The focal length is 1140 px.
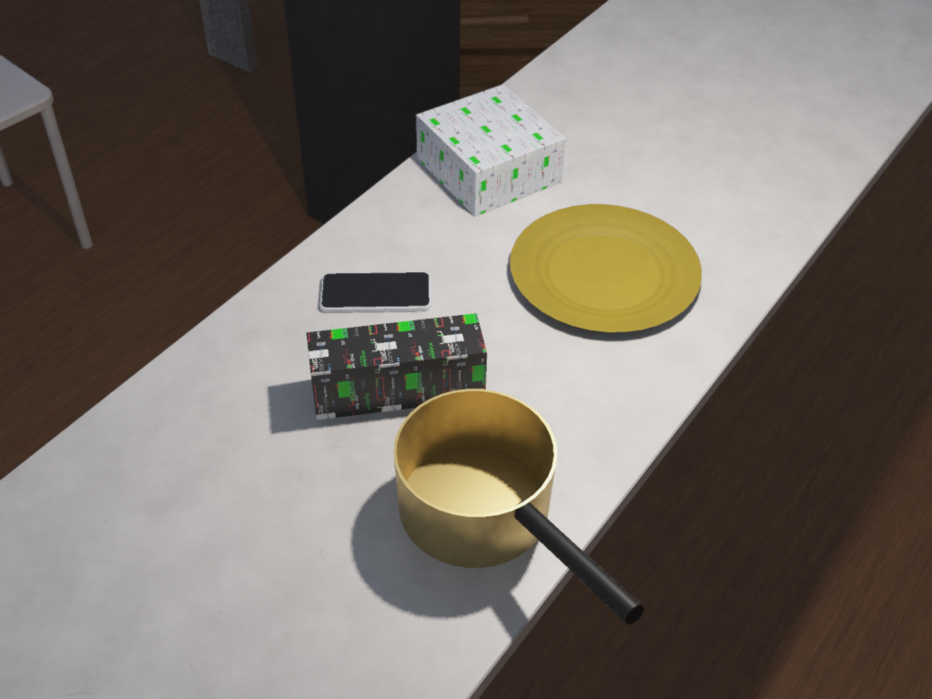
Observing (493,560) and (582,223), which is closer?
(493,560)

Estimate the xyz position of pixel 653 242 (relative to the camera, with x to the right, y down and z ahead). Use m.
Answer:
(0.254, -0.145, 1.549)

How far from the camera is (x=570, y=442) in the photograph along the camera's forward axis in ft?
4.316

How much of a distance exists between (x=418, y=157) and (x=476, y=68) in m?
1.960

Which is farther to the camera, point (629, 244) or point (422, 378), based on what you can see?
point (629, 244)

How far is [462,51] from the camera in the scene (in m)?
3.504

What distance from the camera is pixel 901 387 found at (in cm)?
266.7

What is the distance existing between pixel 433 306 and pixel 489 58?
87.55 inches

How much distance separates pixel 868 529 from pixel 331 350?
152.0 cm

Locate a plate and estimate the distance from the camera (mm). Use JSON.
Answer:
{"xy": [605, 268], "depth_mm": 1519}

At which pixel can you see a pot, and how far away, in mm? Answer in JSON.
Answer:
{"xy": [483, 476], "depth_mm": 1275}

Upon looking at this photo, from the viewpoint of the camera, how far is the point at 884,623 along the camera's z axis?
223.2 centimetres

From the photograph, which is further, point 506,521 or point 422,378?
point 422,378

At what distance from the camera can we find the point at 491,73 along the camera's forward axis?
3.546m

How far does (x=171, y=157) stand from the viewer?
10.658 ft

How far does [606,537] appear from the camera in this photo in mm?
2365

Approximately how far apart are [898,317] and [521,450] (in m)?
1.861

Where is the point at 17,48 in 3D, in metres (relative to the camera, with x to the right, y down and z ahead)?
(-1.429, -0.959, 3.638)

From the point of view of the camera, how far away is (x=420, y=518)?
1.167 m
